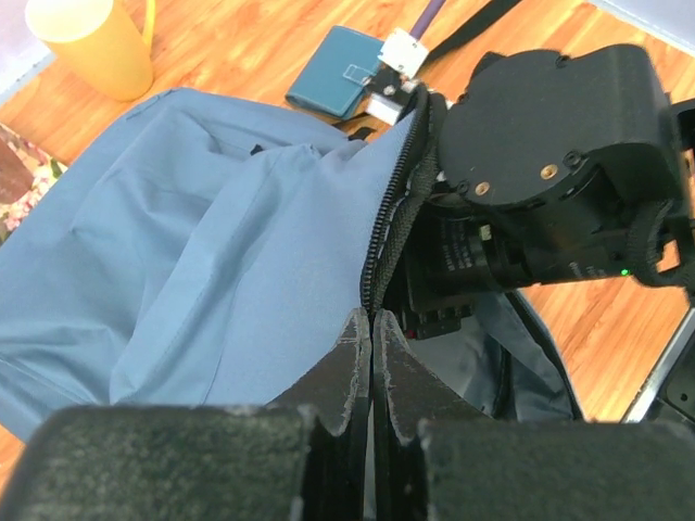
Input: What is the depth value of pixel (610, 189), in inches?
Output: 5.6 in
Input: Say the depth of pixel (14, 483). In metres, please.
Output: 0.032 m
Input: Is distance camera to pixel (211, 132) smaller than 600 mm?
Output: Yes
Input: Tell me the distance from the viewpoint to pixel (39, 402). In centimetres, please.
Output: 33.1 cm
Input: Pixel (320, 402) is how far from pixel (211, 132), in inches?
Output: 14.3 in
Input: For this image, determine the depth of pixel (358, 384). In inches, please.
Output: 3.5 in
